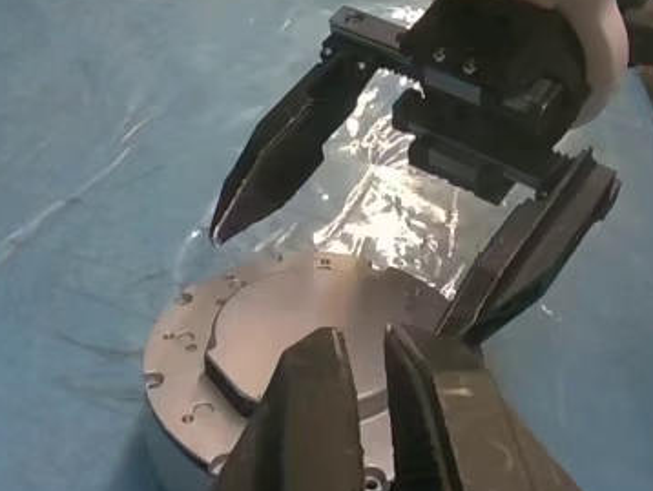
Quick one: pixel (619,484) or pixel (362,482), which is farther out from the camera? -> pixel (619,484)
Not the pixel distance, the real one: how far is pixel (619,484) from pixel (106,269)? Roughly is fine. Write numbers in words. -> two hundred millimetres
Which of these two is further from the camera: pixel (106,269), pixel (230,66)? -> pixel (230,66)
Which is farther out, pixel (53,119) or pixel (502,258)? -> pixel (53,119)
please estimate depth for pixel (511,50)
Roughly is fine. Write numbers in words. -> two hundred four millimetres
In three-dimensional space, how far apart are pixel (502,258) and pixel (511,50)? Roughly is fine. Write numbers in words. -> sixty millimetres
